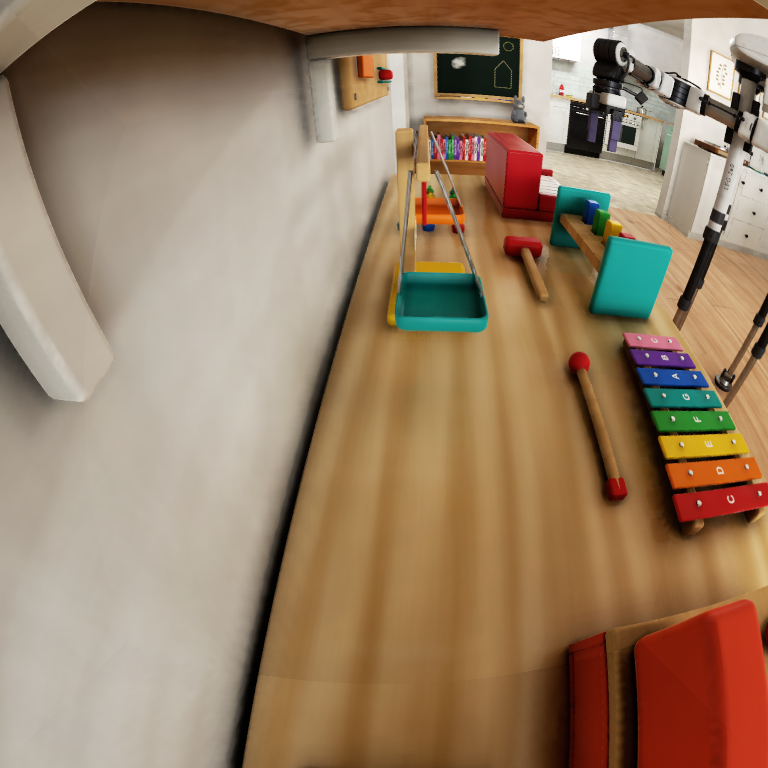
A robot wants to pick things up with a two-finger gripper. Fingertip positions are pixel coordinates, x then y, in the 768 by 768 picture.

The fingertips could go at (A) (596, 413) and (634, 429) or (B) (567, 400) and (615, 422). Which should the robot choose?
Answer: B

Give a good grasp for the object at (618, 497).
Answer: [[580, 423], [608, 422]]

